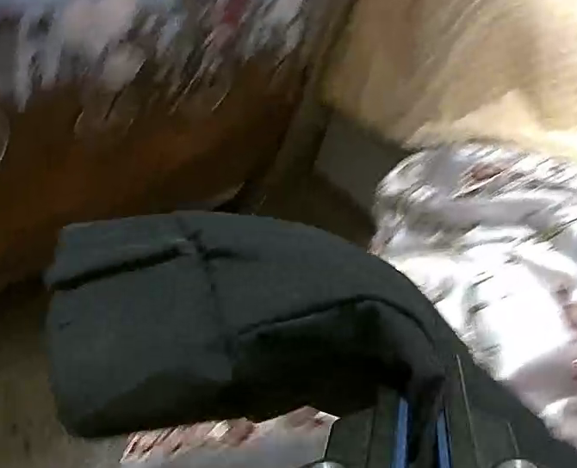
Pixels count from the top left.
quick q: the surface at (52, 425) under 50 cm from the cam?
no

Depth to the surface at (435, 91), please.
about 95.2 cm

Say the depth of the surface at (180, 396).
about 10.8 cm

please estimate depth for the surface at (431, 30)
about 93.8 cm

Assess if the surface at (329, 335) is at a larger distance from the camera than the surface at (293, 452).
no

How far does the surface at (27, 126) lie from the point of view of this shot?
about 53.5 cm

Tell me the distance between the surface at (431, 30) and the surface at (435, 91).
about 12.2 cm

